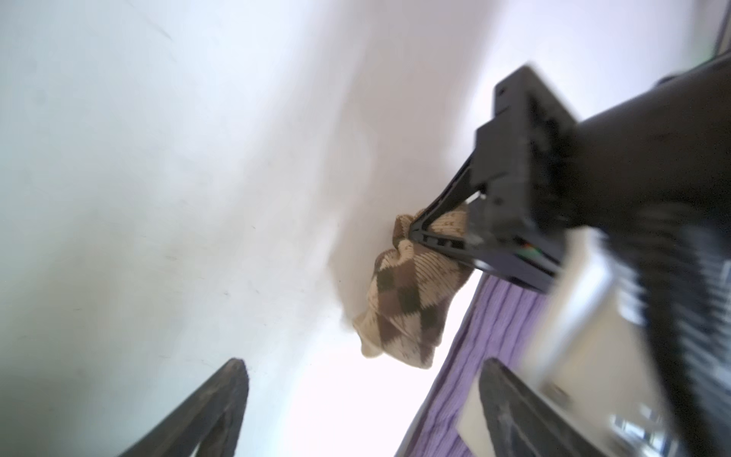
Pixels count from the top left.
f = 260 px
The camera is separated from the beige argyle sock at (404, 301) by 5.9 inches.
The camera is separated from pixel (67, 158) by 6.9 inches.
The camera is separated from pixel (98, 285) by 7.0 inches.
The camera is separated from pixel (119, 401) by 7.0 inches.
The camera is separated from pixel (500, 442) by 3.2 inches.
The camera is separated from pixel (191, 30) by 7.3 inches.
